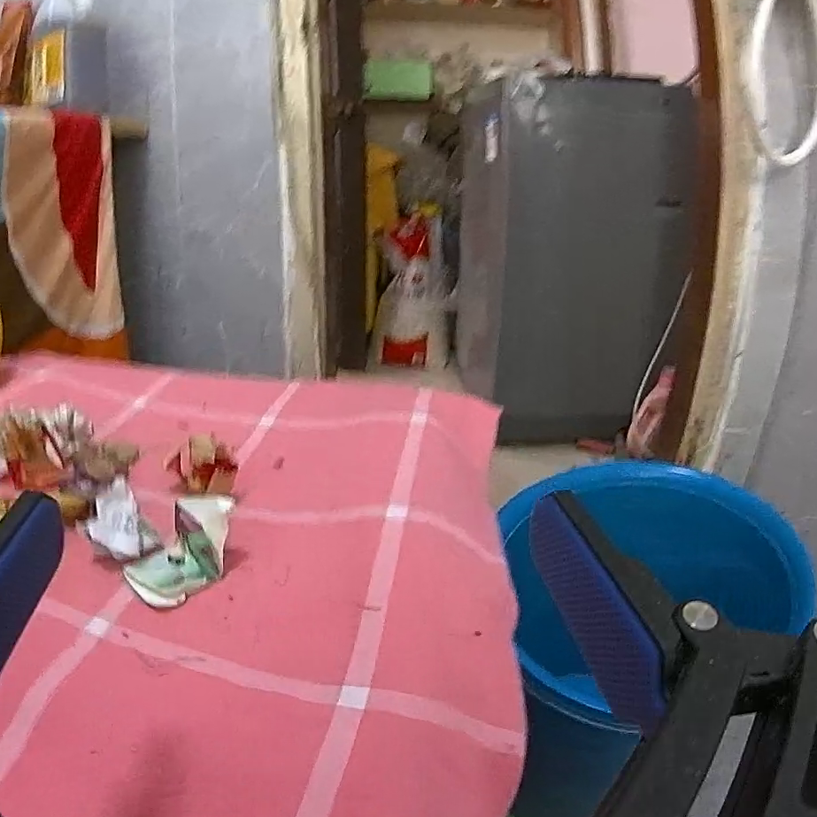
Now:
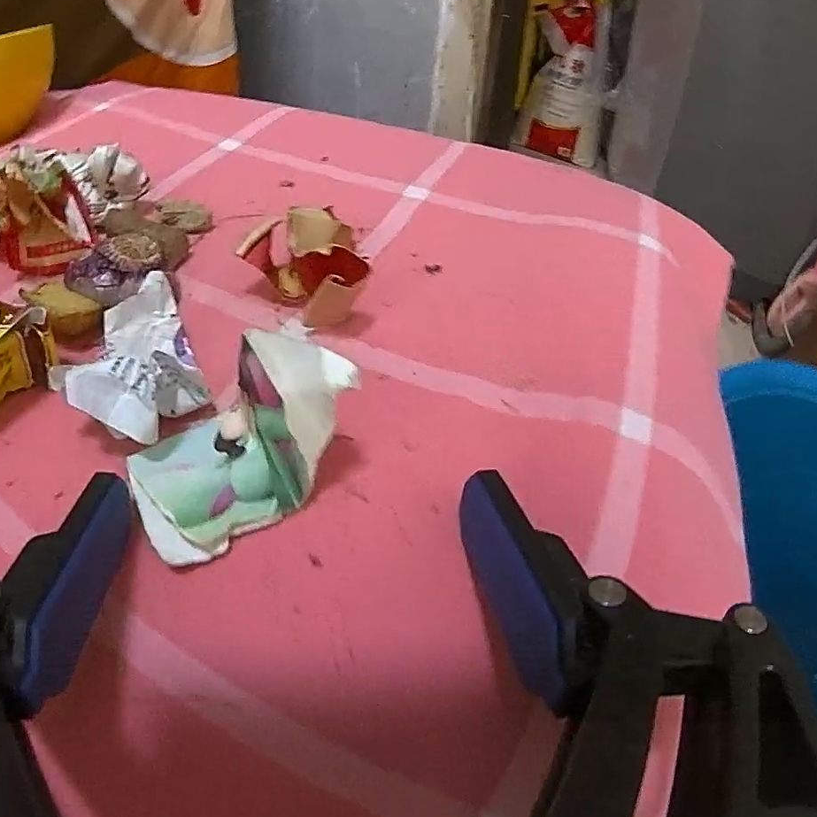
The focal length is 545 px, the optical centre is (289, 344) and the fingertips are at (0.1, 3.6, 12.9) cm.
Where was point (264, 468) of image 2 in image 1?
[196, 566]
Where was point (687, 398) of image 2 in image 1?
[437, 493]
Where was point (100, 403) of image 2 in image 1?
[107, 537]
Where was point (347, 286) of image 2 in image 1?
[227, 473]
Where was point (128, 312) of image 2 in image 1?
[108, 498]
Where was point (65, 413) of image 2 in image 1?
[82, 552]
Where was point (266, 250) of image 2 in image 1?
[178, 465]
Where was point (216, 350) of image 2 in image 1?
[160, 519]
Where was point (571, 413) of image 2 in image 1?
[358, 514]
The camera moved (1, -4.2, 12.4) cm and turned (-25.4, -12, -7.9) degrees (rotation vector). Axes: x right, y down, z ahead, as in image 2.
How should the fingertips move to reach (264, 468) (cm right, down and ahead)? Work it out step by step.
In image 1: (196, 566)
Lens distortion: too large to triangulate
Depth ≈ 12.4 cm
Right of the camera = (x − centre x) × depth ÷ focal length = (264 − 289) × 12.4 ÷ 545 = -0.6 cm
Down from the camera = (y − centre y) × depth ÷ focal length = (468 − 344) × 12.4 ÷ 545 = 2.8 cm
Offset = (right, down, depth) − fingertips = (-0.6, 2.8, 12.4) − (0.1, 3.6, 12.9) = (-0.7, -0.8, -0.5) cm
Between the fingers? yes
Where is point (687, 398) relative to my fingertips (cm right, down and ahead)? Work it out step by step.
In image 1: (437, 493)
Lens distortion: too large to triangulate
Depth ≈ 12.7 cm
Right of the camera ≈ 11.6 cm
Down from the camera ≈ 1.6 cm
Offset = (right, down, depth) − fingertips = (11.6, 1.6, 12.7) − (0.1, 3.6, 12.9) = (11.5, -2.0, -0.2) cm
Between the fingers? no
